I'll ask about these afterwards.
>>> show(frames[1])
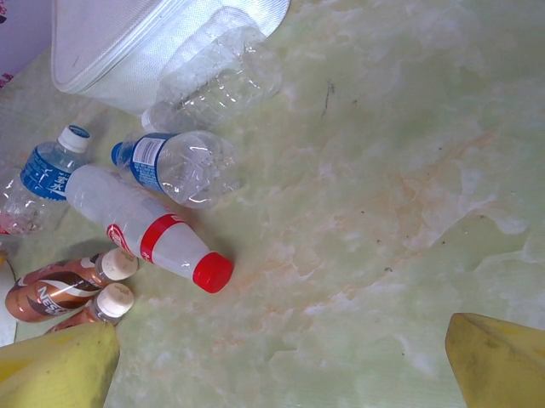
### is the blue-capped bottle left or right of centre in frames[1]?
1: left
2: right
1

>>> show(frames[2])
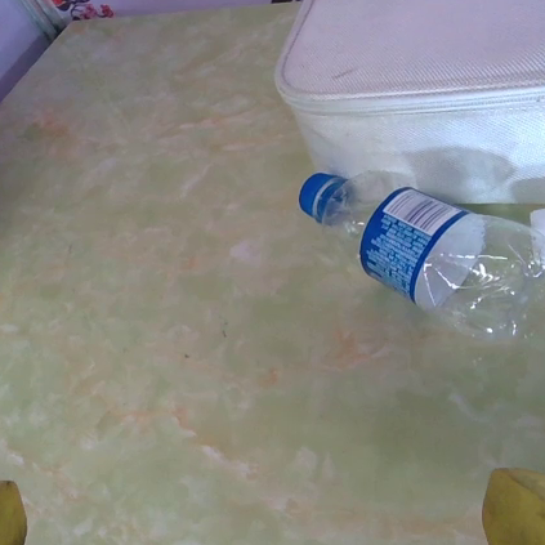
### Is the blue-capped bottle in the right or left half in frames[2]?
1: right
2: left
1

